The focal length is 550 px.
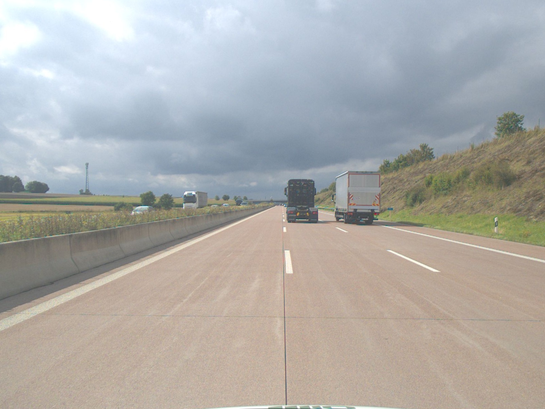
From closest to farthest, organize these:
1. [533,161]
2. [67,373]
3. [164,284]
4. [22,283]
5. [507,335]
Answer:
1. [67,373]
2. [507,335]
3. [22,283]
4. [164,284]
5. [533,161]

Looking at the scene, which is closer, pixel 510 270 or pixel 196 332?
pixel 196 332

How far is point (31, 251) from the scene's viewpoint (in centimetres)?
1004

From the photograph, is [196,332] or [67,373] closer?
[67,373]

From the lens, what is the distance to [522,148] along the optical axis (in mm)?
55021

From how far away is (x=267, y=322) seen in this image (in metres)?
7.09

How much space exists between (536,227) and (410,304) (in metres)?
25.0

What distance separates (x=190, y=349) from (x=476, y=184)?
50686 mm

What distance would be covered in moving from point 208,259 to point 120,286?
4.96m

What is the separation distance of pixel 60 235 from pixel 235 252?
6.50 metres

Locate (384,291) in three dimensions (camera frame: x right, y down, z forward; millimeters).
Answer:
(1992, 1475, 9784)

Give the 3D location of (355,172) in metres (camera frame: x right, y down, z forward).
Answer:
(6.23, -2.27, 41.02)

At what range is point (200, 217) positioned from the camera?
3088cm

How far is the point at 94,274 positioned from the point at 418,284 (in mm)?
6745

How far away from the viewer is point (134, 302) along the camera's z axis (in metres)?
8.53

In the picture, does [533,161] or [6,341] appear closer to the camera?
[6,341]

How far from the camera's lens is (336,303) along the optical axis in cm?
854

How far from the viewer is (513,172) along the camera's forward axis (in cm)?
4594

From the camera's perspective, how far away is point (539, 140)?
53.4m

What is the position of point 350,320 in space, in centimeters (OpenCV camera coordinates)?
(104, 146, 728)

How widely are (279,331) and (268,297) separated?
2436 mm

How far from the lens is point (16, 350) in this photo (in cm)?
573

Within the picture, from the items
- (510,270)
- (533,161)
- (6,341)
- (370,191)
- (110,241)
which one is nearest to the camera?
(6,341)
